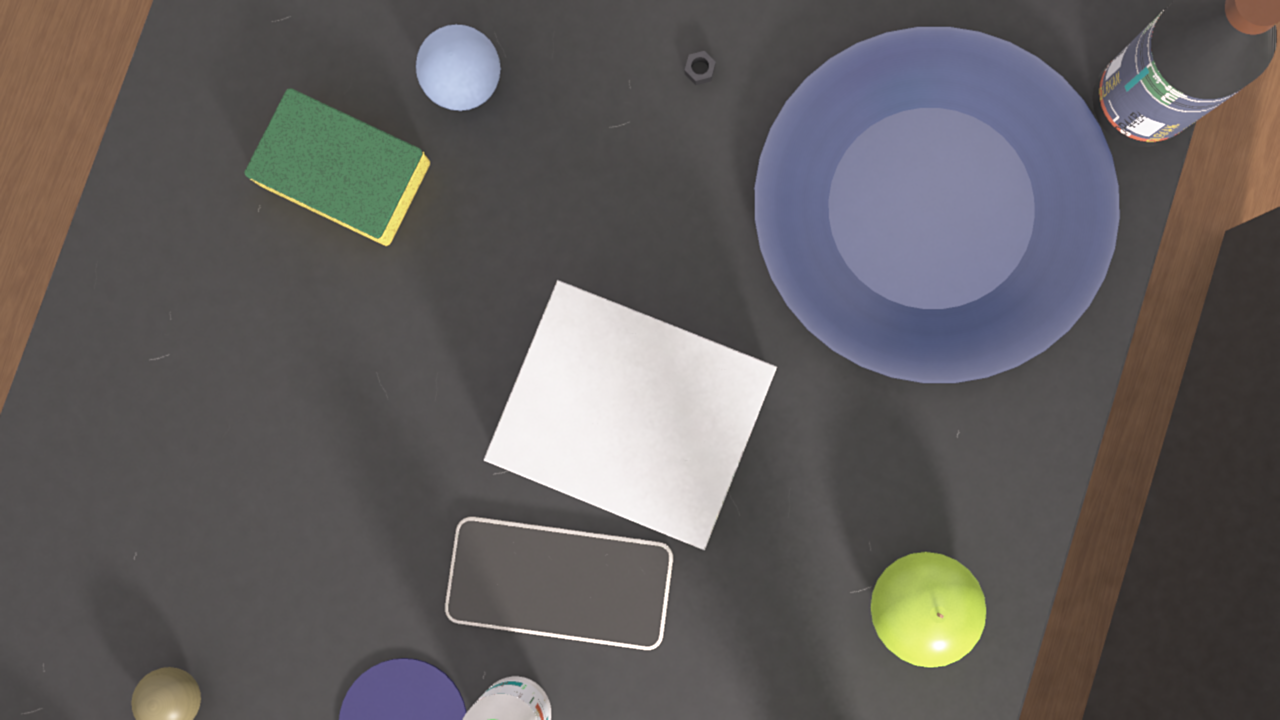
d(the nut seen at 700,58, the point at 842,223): 15.1 centimetres.
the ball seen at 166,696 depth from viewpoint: 81.7 centimetres.
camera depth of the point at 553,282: 87.5 centimetres.
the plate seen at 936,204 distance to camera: 86.7 centimetres.
